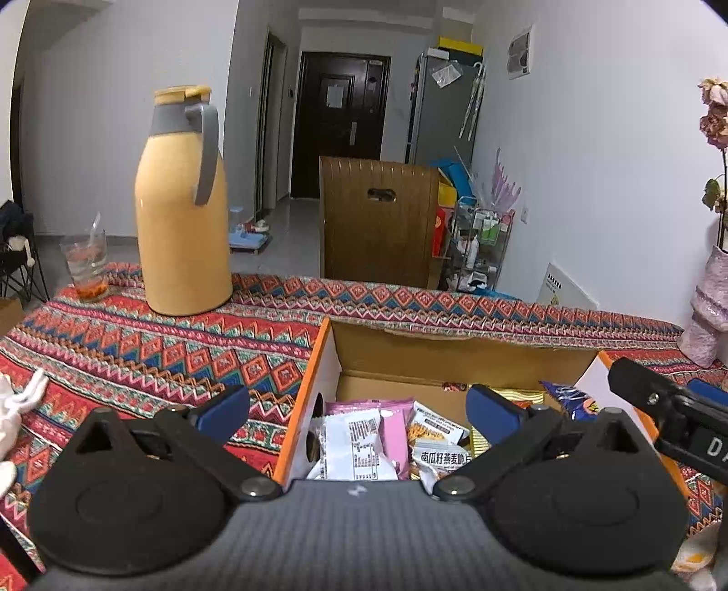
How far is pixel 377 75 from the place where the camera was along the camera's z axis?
376.8 centimetres

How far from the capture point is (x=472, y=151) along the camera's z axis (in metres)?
2.632

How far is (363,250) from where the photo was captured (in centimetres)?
107.3

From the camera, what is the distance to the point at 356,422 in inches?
9.96

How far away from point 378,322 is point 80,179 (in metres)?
3.459

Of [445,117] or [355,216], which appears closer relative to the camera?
[355,216]

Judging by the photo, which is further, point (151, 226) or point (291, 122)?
point (291, 122)

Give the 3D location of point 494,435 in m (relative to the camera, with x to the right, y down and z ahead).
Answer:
(0.049, 0.048, 0.110)

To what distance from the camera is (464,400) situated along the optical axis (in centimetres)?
34.9

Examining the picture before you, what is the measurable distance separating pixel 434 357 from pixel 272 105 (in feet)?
12.631

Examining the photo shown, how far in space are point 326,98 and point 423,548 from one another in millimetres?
4814

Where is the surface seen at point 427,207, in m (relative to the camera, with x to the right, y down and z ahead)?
(0.226, -0.316, 1.068)

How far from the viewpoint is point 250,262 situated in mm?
2486

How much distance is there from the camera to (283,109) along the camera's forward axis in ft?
11.922

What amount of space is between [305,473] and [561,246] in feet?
4.895

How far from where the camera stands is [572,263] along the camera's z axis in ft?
3.996

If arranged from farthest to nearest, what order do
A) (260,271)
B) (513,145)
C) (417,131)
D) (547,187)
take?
(417,131) → (260,271) → (513,145) → (547,187)

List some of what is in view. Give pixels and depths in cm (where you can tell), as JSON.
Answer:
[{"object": "open cardboard box", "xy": [455, 350], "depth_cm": 34.6}, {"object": "white packet", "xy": [350, 446], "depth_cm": 22.1}, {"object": "glass", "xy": [86, 263]}, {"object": "patterned cloth", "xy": [136, 355], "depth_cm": 34.7}, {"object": "tall yellow thermos", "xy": [181, 227], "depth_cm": 38.2}, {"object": "pink packet", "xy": [396, 431], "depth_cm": 25.9}]
